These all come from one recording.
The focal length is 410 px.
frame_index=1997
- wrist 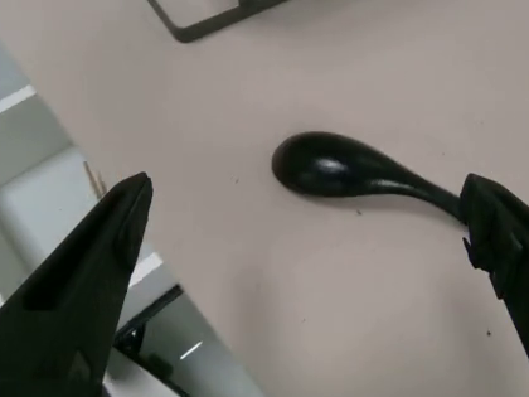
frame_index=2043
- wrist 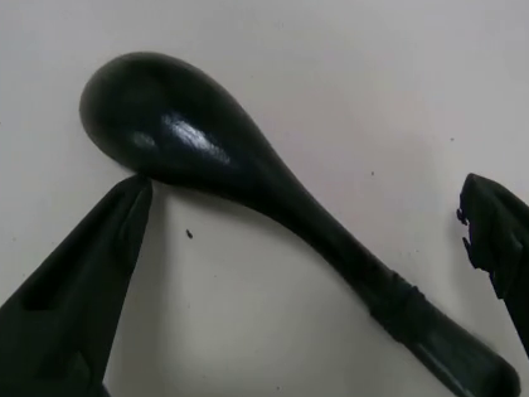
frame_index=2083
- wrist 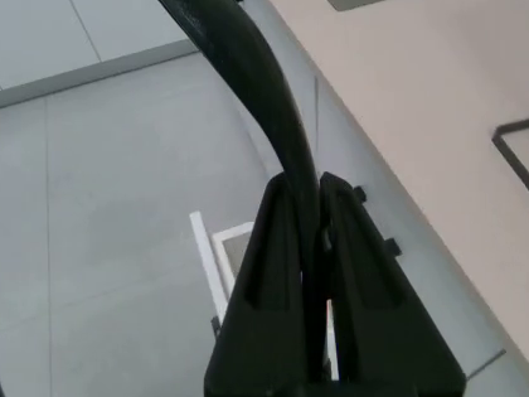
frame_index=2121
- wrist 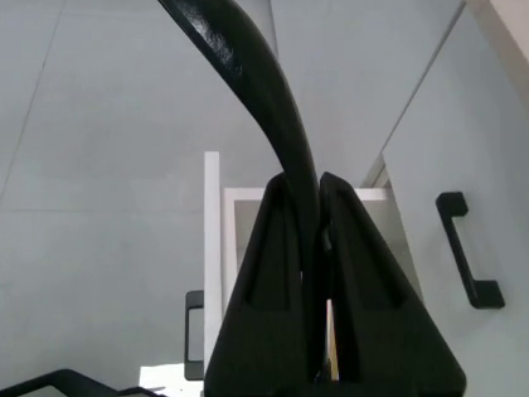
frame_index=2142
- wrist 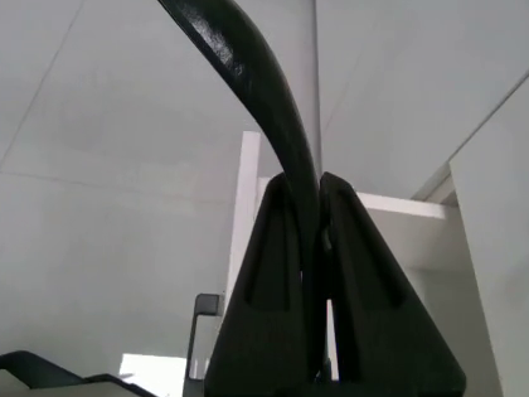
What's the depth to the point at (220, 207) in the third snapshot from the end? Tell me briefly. Maybe 1290 millimeters.
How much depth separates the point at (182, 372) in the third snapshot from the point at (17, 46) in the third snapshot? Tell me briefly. Something like 514 millimeters.
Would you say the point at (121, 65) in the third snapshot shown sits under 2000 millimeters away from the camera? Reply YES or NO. YES
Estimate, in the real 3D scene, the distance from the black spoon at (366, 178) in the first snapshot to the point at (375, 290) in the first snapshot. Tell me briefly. 61 millimeters
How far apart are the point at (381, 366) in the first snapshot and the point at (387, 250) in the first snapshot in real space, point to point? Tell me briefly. I get 61 millimeters.
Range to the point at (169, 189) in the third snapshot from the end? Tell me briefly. It's about 1366 millimeters away.
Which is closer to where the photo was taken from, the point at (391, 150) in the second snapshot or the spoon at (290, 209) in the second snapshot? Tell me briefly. That's the spoon at (290, 209) in the second snapshot.
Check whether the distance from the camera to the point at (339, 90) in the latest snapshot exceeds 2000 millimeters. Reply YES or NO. NO
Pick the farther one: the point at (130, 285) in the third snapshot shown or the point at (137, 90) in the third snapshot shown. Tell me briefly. I'd go with the point at (137, 90) in the third snapshot shown.
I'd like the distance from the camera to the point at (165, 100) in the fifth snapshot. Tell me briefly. It's 1085 millimeters away.
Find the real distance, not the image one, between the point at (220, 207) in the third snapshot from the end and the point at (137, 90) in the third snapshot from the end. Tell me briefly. Approximately 723 millimeters.
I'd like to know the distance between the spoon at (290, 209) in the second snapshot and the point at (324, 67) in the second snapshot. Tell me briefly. The distance is about 74 millimeters.
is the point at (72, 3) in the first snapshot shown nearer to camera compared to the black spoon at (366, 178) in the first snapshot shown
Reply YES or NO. NO
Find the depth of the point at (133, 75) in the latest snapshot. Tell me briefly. Roughly 1122 millimeters.
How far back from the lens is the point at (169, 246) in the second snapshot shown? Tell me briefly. Roughly 139 millimeters.
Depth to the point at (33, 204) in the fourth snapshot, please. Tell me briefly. Roughly 1034 millimeters.
